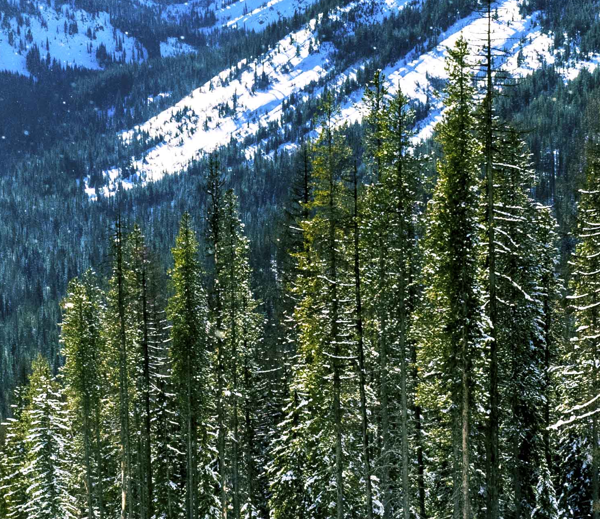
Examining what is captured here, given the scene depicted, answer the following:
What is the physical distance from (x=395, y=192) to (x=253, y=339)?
1140cm

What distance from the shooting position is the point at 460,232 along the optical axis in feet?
87.9

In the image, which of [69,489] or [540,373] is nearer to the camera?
[540,373]

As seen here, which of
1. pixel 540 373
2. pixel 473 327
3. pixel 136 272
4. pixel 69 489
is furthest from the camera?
pixel 69 489

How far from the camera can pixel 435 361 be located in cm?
2751

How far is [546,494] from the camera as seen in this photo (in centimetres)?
3315

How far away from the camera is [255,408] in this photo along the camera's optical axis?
4160cm

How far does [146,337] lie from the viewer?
37.4 m

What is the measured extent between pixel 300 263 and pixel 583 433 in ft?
38.1

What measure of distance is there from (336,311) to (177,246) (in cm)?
949

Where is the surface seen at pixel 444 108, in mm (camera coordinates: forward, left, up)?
(27165, -3881, 4030)

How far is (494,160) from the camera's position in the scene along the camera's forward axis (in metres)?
26.9

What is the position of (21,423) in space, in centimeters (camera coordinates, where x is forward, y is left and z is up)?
(5271, 1389, -832)

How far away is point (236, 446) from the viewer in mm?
37975

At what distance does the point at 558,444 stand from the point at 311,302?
11.9 metres

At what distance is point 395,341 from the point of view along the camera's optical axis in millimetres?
31851

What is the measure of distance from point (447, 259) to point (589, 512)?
52.7 ft

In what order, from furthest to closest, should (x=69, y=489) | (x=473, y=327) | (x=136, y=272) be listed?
(x=69, y=489) > (x=136, y=272) > (x=473, y=327)

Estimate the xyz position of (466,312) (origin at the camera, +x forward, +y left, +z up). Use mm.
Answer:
(26749, -4458, -1423)

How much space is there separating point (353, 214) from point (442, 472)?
9.24 m

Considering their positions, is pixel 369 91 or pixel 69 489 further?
pixel 69 489

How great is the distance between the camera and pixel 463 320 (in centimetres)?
2667
